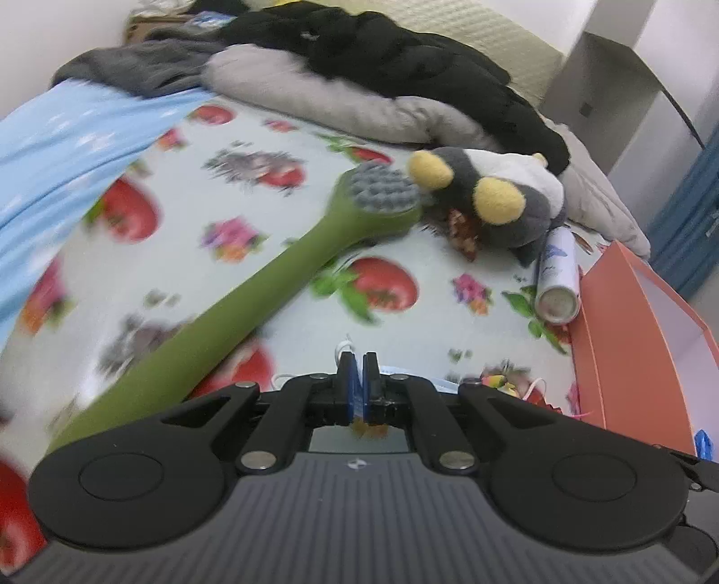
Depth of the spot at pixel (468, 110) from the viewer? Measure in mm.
Approximately 536 mm.
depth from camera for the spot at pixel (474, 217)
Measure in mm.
Approximately 386 mm.
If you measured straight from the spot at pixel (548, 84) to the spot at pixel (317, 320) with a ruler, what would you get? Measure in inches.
Approximately 84.1 in.
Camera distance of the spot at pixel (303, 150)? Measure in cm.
Approximately 43.3 cm.
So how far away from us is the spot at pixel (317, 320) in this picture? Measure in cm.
Approximately 26.4 cm.
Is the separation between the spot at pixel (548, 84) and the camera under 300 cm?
Yes.
